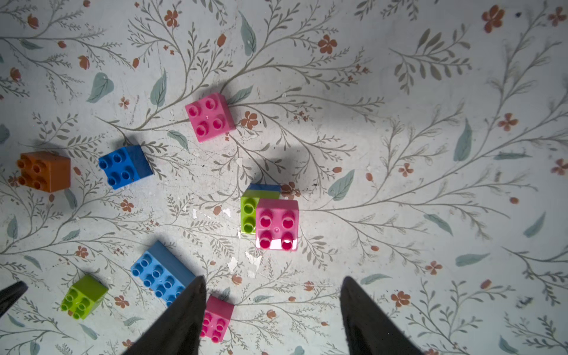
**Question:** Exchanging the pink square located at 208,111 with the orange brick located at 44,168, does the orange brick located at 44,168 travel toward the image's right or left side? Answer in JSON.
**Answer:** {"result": "right"}

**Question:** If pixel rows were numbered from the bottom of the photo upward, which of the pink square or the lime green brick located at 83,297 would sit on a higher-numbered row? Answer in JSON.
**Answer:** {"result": "the pink square"}

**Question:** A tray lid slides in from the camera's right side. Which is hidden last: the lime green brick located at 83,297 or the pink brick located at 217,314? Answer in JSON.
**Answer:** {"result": "the lime green brick"}

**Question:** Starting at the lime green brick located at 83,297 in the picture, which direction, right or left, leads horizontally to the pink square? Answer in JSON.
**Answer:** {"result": "right"}

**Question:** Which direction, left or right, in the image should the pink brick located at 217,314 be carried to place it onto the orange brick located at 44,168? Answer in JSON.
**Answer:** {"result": "left"}

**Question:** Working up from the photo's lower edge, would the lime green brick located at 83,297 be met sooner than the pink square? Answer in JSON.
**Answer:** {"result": "yes"}

